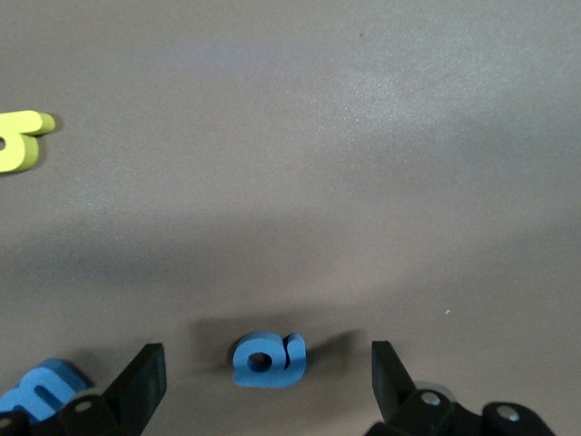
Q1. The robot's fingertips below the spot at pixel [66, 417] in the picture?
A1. no

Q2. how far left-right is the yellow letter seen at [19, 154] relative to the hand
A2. 10.3 centimeters left

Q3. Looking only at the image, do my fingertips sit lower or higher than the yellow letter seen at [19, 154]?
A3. lower

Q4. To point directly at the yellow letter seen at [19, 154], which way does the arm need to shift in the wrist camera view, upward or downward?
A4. up

